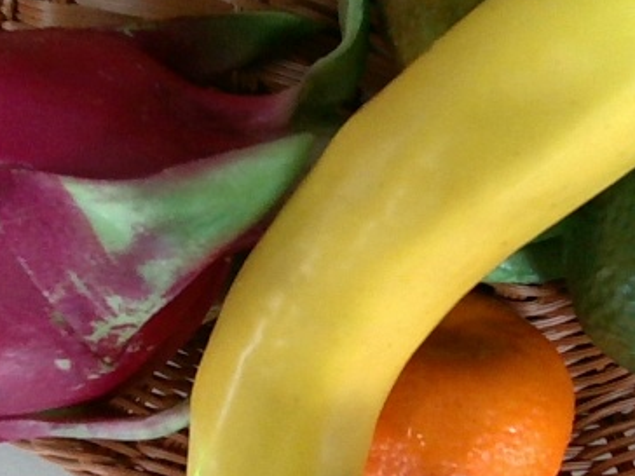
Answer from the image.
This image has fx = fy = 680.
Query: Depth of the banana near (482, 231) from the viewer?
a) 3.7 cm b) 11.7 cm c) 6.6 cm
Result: b)
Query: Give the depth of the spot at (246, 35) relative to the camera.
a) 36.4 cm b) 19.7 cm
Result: b)
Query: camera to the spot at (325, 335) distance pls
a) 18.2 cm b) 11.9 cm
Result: b)
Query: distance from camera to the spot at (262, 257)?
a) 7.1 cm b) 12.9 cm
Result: b)
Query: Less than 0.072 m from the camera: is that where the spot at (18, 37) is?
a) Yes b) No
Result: b)
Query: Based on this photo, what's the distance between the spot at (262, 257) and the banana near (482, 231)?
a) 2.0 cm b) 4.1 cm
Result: b)
